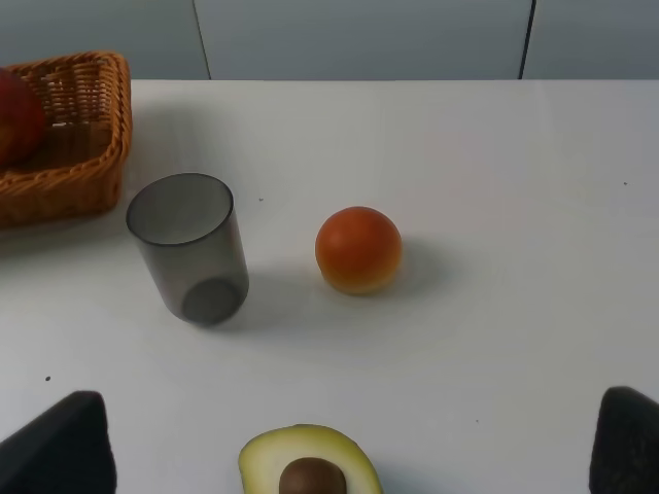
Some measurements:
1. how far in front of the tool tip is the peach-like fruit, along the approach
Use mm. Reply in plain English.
The axial distance from the jaws to the peach-like fruit is 303 mm.
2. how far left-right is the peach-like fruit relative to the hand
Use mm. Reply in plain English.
I need to move sideways to line up with the peach-like fruit, and the move is 25 mm right.
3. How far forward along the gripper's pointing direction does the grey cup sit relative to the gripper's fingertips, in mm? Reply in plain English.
Counting only the direction the gripper points, the grey cup is ahead of the jaw tips by 256 mm.
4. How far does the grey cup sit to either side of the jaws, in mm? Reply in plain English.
Measured left/right from the fingertips, the grey cup sits 81 mm left.
